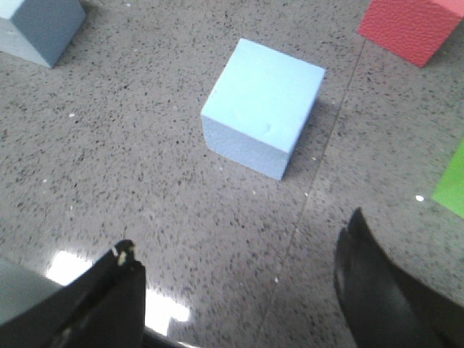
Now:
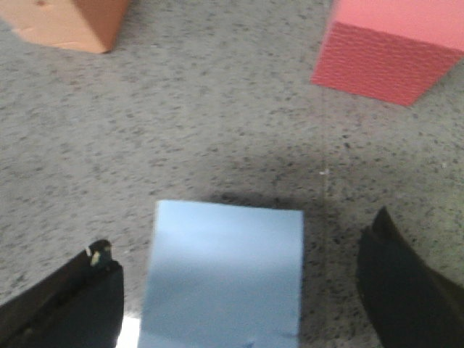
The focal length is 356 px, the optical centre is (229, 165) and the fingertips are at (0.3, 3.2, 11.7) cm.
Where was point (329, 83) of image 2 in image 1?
[370, 35]
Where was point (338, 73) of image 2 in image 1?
[378, 25]
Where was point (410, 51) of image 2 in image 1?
[428, 11]
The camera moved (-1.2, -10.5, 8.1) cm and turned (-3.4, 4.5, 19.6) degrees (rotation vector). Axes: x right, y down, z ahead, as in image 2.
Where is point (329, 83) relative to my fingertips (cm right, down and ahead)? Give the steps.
In image 1: (370, 35)
Lens distortion: small
Without the rotation = (370, 35) rotated by (3.4, -4.5, -19.6) degrees = (287, -22)
Disparity in y = -22 - 83 = -105 px
Pixels from centre = -22 - 165 = -187 px
Depth = (focal length * move down - pixels from centre * move ahead) / disparity = (356 * (-10.5) - (-187) * 8.1) / (-105) = (-3738 - (-1514.7)) / (-105) = -2223.3 / (-105) = 21.2 cm
Right of the camera = (x - centre x) * depth / focal length = (329 - 229) * 21.2 / 356 = 6.0 cm
Down from the camera = (y - centre y) * depth / focal length = (83 - 165) * 21.2 / 356 = -4.9 cm
Offset = (right, down, depth) - fingertips = (6.0, -4.9, 21.2) - (0.3, 3.2, 11.7) = (5.7, -8.1, 9.5) cm
Between the fingers? no
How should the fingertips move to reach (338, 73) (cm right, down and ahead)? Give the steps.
In image 1: (378, 25)
Lens distortion: small
Without the rotation = (378, 25) rotated by (3.4, -4.5, -19.6) degrees = (292, -34)
Disparity in y = -34 - 73 = -107 px
Pixels from centre = -34 - 165 = -199 px
Depth = (focal length * move down - pixels from centre * move ahead) / disparity = (356 * (-10.5) - (-199) * 8.1) / (-107) = (-3738 - (-1611.9)) / (-107) = -2126.1 / (-107) = 19.9 cm
Right of the camera = (x - centre x) * depth / focal length = (338 - 229) * 19.9 / 356 = 6.1 cm
Down from the camera = (y - centre y) * depth / focal length = (73 - 165) * 19.9 / 356 = -5.1 cm
Offset = (right, down, depth) - fingertips = (6.1, -5.1, 19.9) - (0.3, 3.2, 11.7) = (5.8, -8.3, 8.2) cm
Between the fingers? no
